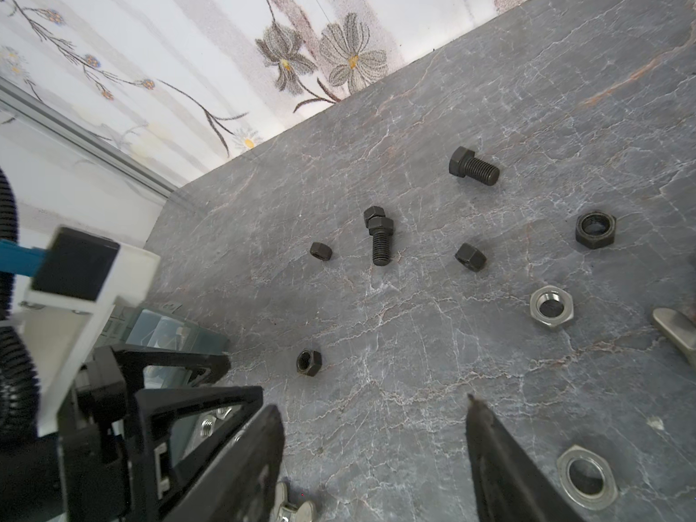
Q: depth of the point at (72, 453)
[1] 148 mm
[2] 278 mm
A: [1] 148 mm
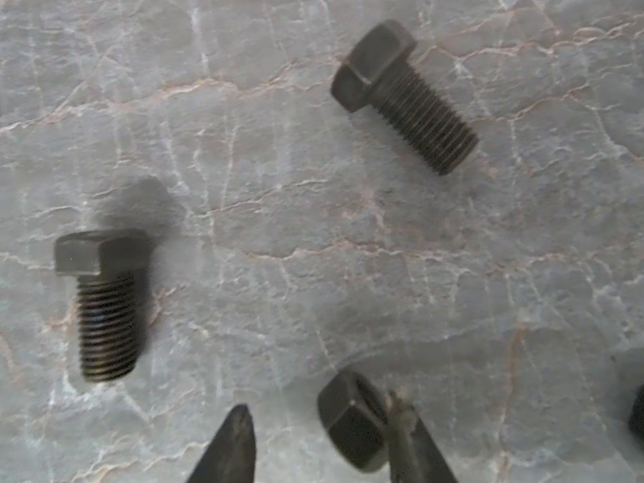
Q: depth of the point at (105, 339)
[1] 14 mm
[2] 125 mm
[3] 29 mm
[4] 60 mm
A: [2] 125 mm
